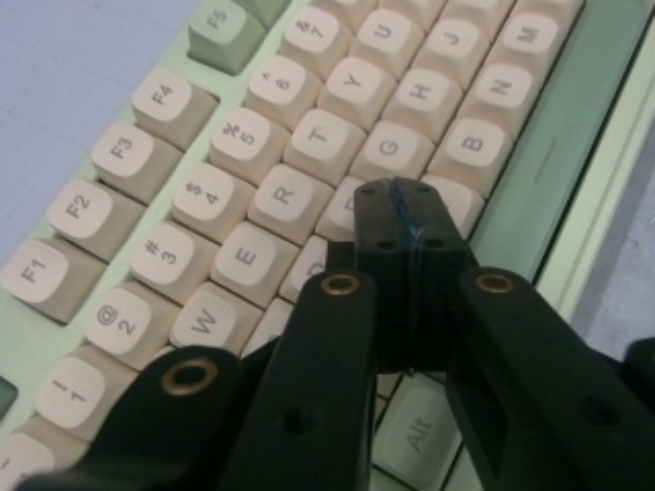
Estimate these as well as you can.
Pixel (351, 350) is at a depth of 2.5 inches.
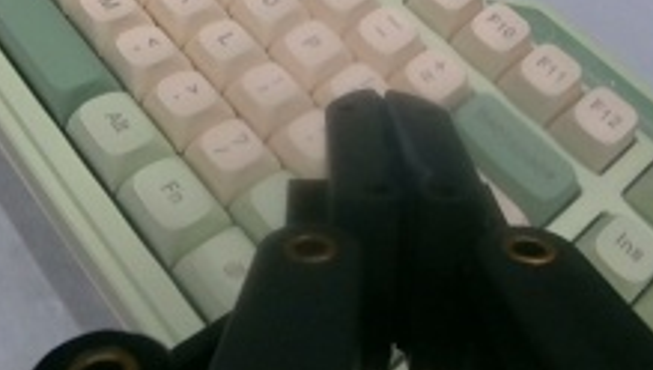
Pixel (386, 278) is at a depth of 3.2 inches.
